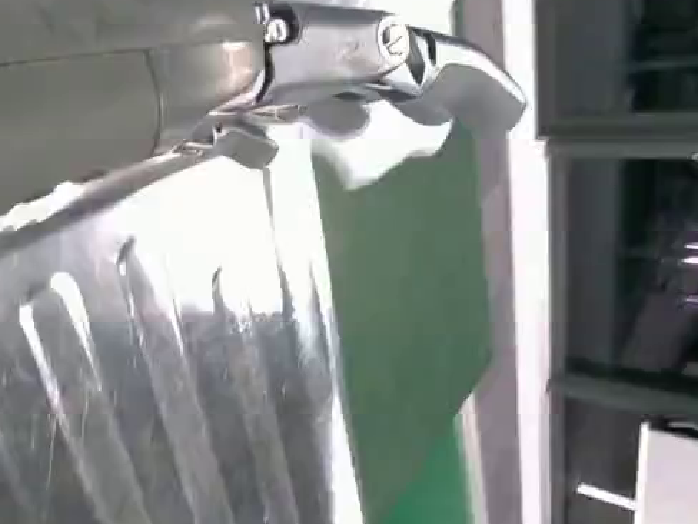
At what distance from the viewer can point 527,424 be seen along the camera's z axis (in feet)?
8.481

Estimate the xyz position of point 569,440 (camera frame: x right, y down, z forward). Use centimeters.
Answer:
(90.3, 73.9, 264.0)

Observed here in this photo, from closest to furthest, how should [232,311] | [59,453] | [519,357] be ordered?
[59,453] < [232,311] < [519,357]

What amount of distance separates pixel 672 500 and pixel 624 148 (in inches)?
47.67

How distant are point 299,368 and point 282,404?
0.069 ft

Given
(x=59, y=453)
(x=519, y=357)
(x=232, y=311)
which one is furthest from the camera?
(x=519, y=357)

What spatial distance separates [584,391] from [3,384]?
8.352 ft

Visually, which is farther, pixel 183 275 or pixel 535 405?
pixel 535 405

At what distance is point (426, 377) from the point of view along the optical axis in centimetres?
60.3

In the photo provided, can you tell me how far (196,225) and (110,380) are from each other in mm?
73

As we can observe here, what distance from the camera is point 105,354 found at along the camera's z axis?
0.219m

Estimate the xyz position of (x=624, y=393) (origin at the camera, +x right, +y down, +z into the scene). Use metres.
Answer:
(1.010, 0.488, 2.394)

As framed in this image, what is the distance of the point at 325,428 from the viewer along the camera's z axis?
0.345 metres

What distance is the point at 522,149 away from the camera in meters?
2.372

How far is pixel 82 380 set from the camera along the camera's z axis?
0.211 m

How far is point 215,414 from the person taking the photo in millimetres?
276

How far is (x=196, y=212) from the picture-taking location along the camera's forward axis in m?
0.253

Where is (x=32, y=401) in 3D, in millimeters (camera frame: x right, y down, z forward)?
(-106, 47, 193)

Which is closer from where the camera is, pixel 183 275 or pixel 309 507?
pixel 183 275

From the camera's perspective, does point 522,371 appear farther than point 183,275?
Yes

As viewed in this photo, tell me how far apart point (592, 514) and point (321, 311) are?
2716mm

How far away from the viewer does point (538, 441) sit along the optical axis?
2586mm

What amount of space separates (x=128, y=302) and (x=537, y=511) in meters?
2.765
